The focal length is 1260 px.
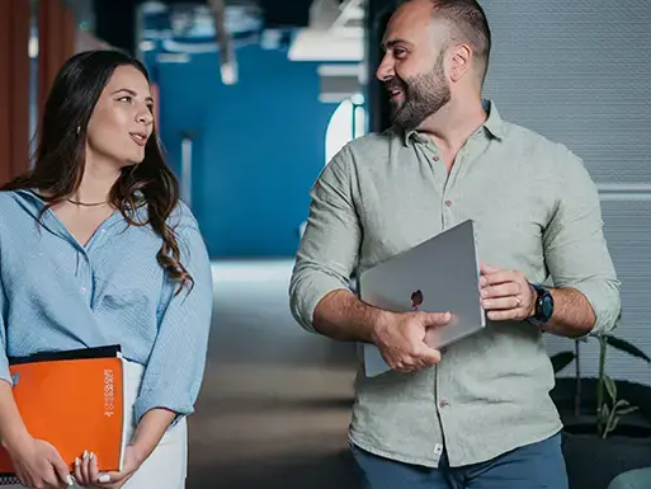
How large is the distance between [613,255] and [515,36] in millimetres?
708

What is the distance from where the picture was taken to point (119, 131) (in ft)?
7.27

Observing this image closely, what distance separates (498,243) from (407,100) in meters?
0.30

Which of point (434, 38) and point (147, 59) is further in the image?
point (147, 59)

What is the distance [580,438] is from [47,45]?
3398 millimetres

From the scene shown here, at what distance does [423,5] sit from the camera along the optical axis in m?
2.27

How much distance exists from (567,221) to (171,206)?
704mm

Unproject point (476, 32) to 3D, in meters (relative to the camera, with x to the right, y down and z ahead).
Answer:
(0.27, -0.38, 2.29)

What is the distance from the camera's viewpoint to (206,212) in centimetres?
2040

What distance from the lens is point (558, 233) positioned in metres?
2.24

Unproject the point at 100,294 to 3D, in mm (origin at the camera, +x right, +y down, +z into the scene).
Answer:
(-379, 84, 2119)

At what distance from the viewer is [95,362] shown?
2025 millimetres

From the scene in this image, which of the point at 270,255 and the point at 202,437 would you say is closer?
the point at 202,437

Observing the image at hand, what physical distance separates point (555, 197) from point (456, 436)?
0.46 metres

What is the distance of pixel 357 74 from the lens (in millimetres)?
20039

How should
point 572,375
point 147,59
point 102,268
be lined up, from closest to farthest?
1. point 102,268
2. point 572,375
3. point 147,59

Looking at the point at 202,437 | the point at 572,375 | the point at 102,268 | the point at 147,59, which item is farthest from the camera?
the point at 147,59

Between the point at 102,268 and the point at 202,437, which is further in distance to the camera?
the point at 202,437

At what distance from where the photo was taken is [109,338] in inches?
82.5

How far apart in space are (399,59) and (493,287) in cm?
48

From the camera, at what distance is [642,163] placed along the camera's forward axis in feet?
12.3

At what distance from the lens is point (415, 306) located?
84.2 inches

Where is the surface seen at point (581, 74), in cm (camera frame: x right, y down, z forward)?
(76, -50, 374)
